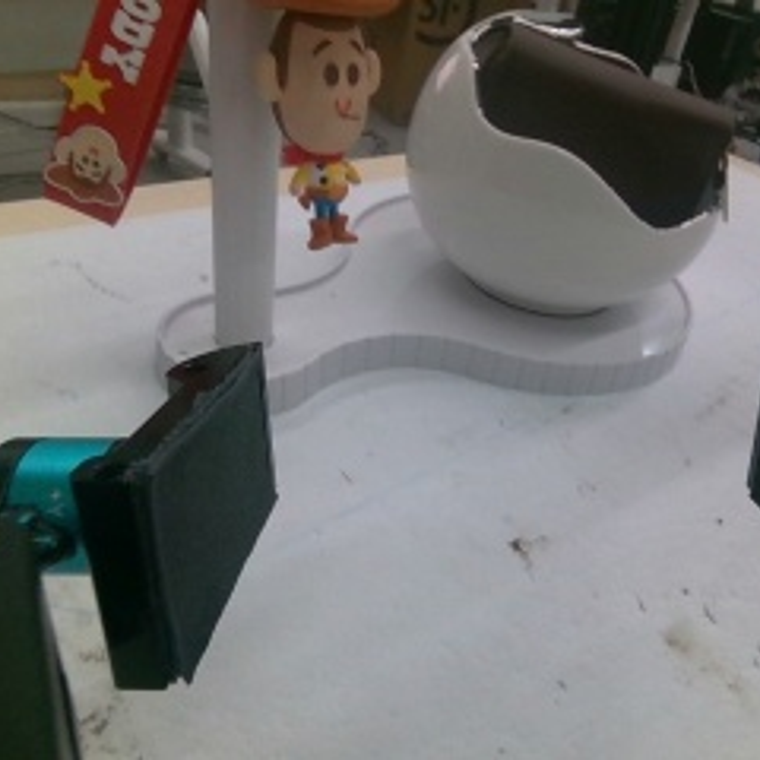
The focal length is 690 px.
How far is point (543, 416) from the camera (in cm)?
26.4
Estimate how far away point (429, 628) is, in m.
0.180
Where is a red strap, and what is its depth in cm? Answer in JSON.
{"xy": [121, 96], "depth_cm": 15.4}
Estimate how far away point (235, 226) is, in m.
0.215
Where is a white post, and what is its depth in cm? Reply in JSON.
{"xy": [242, 207], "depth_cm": 21.2}
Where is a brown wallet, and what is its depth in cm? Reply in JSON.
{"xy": [612, 131], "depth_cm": 24.8}
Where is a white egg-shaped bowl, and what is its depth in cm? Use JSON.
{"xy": [558, 207], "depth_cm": 24.5}
